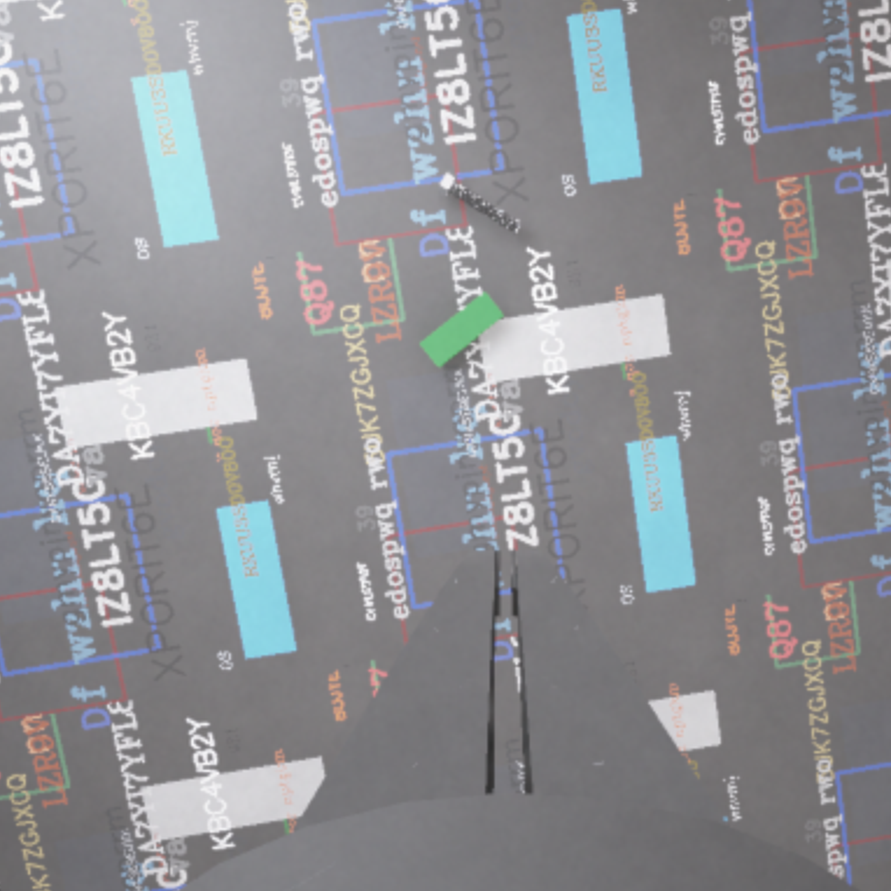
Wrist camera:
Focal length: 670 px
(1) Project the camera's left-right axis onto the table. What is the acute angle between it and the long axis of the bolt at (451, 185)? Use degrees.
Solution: 31 degrees
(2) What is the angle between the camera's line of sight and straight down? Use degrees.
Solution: 7 degrees
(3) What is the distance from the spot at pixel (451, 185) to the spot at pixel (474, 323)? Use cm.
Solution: 7.9 centimetres
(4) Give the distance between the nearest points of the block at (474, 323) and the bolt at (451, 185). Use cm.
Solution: 3.7 centimetres
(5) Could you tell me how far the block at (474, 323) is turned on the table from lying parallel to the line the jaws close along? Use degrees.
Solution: 37 degrees
